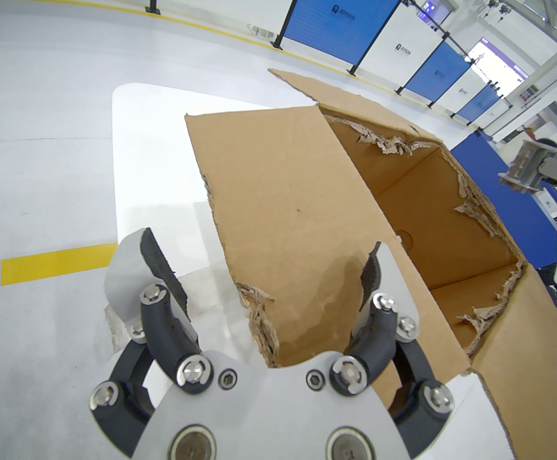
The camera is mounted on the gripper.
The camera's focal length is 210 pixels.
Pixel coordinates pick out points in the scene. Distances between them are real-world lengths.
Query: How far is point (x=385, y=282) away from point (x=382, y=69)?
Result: 464.4 centimeters
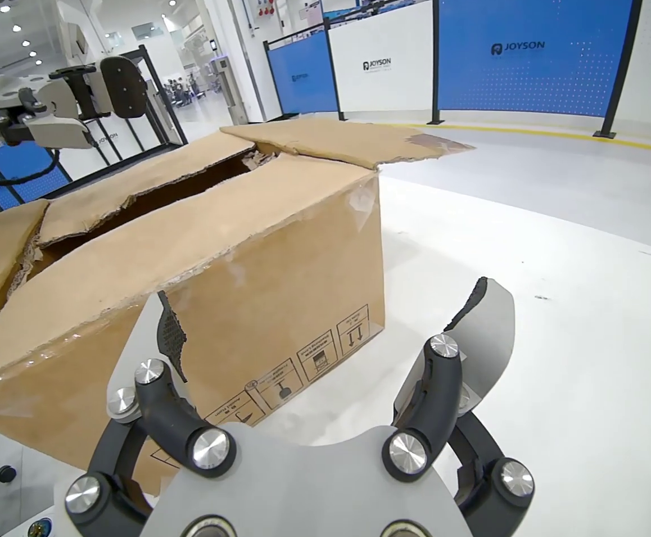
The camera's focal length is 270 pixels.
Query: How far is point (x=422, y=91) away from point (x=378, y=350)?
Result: 331.0 centimeters
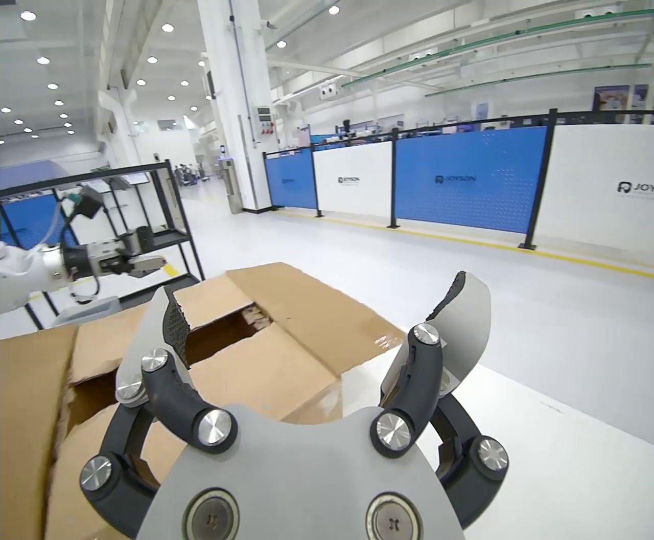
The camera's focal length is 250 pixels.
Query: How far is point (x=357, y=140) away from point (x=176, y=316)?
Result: 355.1 centimeters
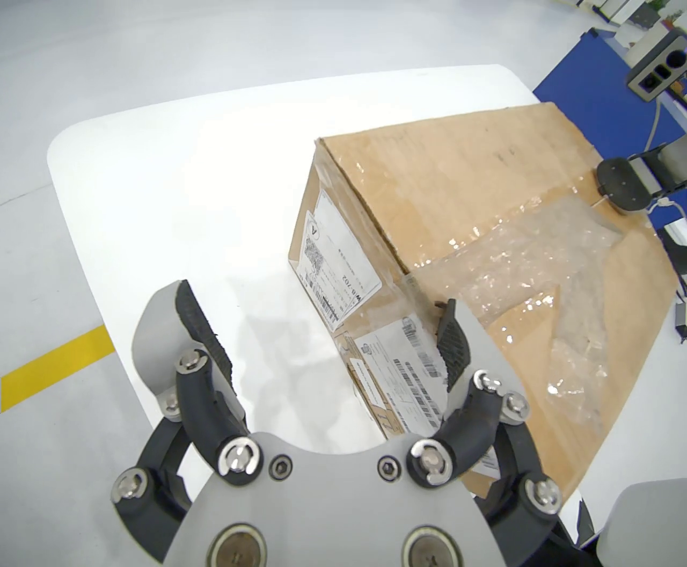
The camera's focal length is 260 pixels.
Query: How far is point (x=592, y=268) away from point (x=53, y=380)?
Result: 120.1 centimeters
